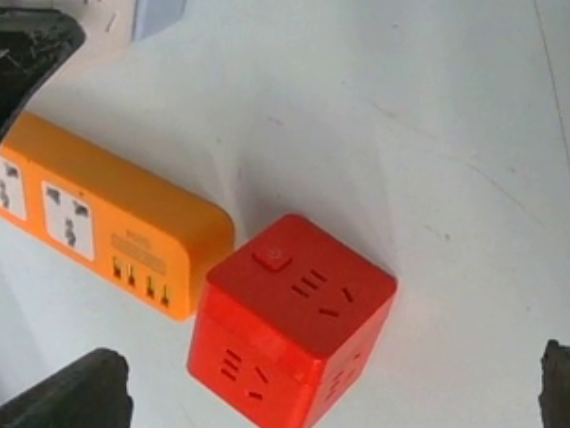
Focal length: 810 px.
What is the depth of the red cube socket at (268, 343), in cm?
33.4
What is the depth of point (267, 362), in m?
0.313
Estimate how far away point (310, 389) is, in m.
0.310
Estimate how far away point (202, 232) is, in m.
0.365
